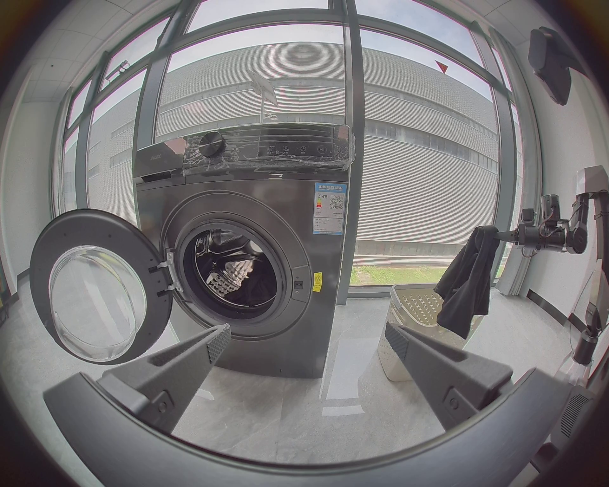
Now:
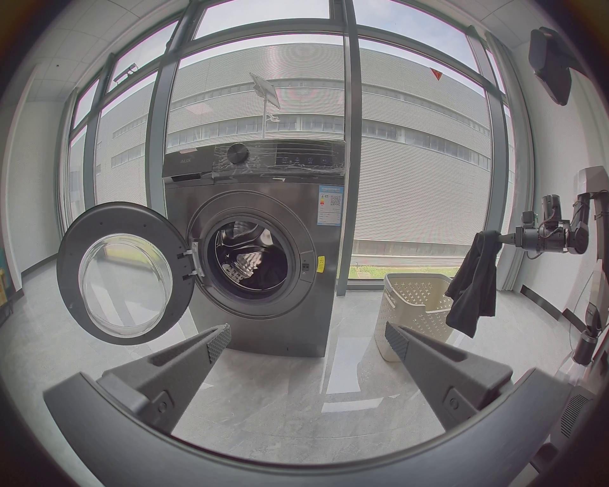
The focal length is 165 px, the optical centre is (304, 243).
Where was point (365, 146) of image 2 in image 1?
[366, 145]
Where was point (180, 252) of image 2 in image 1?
[153, 265]
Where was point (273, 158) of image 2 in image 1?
[255, 148]
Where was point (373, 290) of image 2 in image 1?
[376, 298]
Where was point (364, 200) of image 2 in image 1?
[366, 200]
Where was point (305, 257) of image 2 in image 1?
[298, 273]
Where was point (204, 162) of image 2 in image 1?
[175, 157]
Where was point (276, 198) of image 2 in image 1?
[260, 200]
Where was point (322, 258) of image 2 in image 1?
[318, 274]
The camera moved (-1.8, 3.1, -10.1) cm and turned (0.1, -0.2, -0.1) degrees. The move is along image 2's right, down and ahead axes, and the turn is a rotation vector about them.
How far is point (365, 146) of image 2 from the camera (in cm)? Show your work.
Same point in image 1: (366, 145)
Lens distortion: too large to triangulate
Depth ≈ 93.0 cm
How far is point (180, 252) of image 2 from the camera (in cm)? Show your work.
Same point in image 1: (153, 265)
Lens distortion: too large to triangulate
Depth ≈ 45.2 cm
